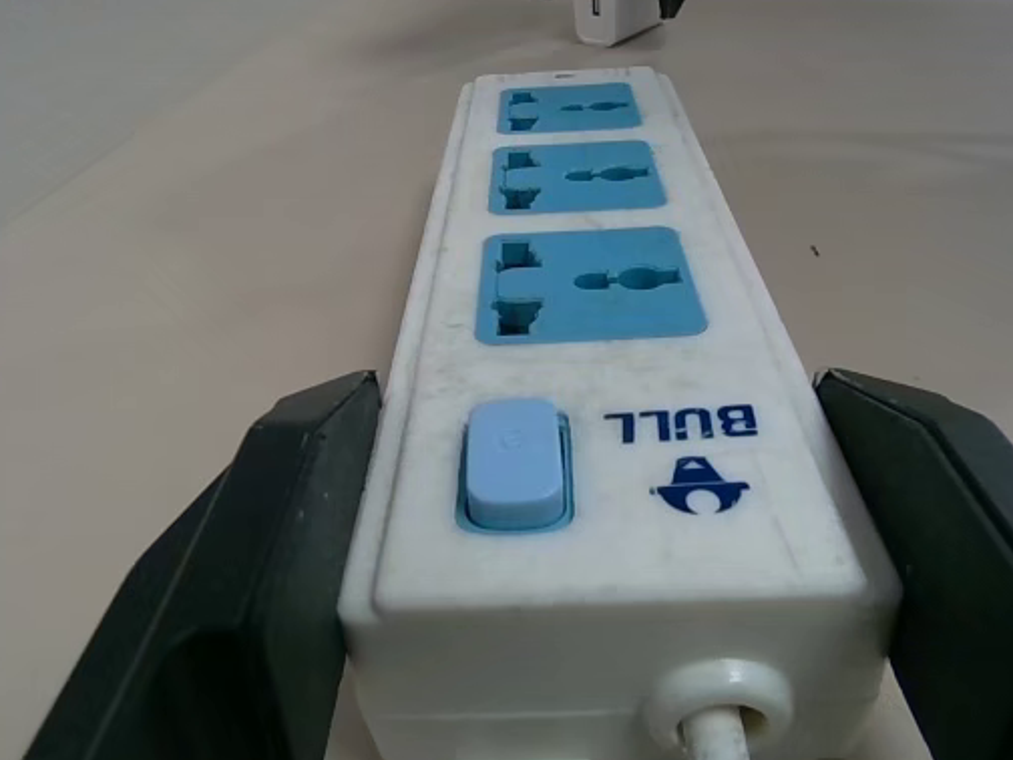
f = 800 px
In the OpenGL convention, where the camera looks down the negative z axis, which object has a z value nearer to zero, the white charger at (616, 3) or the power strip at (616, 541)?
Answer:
the power strip
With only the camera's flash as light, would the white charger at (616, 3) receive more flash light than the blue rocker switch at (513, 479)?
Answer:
no
